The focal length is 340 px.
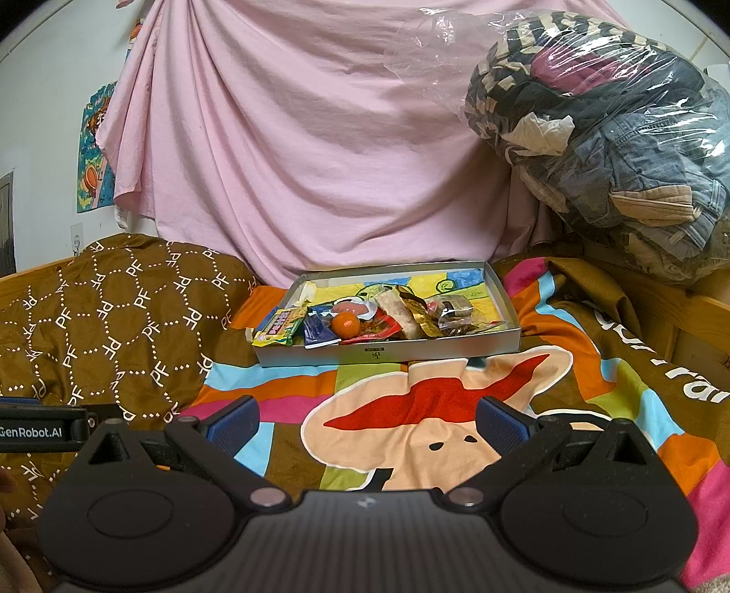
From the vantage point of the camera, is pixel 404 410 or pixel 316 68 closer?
pixel 404 410

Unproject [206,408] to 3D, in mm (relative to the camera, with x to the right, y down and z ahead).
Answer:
(-204, 114, 384)

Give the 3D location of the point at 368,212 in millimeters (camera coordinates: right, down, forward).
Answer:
(1, -198, 617)

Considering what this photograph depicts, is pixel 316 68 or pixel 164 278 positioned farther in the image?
pixel 316 68

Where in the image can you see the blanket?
(437, 411)

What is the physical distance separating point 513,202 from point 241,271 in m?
0.545

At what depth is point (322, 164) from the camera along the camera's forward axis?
609 mm

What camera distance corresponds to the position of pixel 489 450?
291mm

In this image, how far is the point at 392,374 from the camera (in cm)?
40.6

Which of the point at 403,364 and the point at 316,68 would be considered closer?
the point at 403,364

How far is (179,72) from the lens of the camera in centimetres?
51.3

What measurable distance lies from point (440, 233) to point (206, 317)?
446mm

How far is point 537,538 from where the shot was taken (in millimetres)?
41

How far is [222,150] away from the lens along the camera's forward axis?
1.939 ft

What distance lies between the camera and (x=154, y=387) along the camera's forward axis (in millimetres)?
377

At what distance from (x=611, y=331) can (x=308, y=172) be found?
0.587 m

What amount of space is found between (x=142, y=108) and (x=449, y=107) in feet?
2.261

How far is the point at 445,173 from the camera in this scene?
0.600 metres
